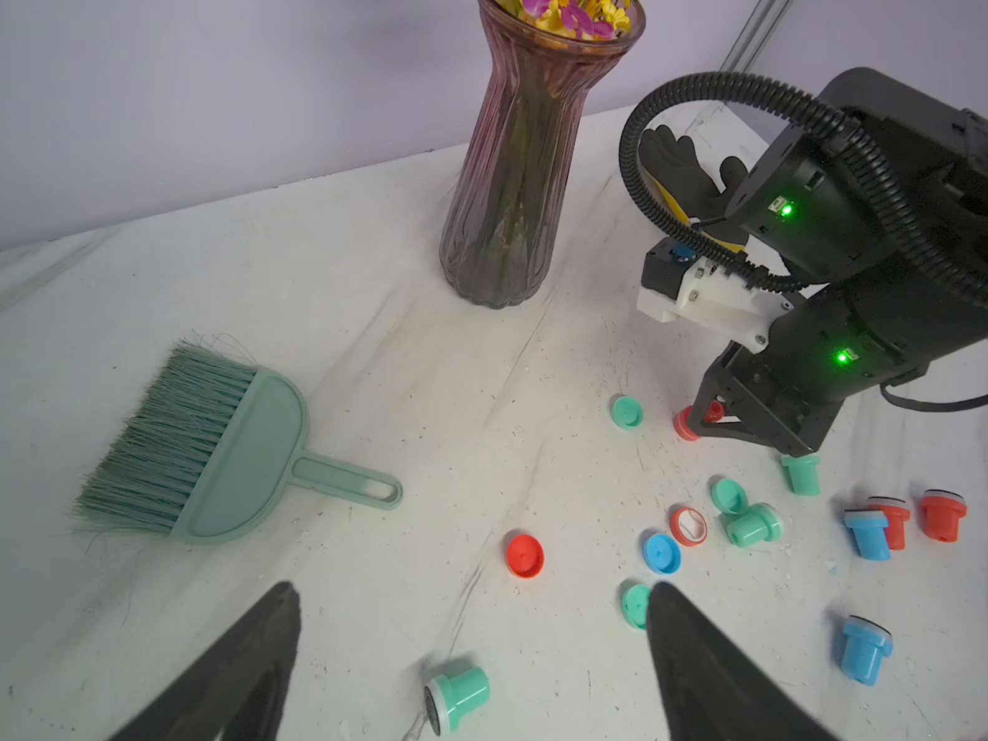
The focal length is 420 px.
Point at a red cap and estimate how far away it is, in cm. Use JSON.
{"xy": [523, 555], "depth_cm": 29.7}
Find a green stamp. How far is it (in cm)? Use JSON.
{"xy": [461, 699], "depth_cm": 23.7}
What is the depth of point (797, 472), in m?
0.356
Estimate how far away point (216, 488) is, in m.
0.280
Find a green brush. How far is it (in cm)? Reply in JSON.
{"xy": [214, 453], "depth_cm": 28.8}
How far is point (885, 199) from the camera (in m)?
0.168
